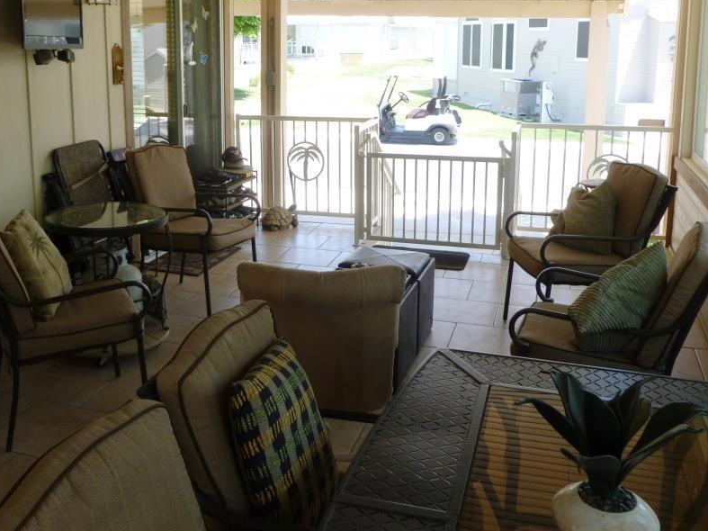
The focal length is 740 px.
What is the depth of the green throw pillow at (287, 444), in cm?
190.9
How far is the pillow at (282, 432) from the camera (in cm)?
190.9
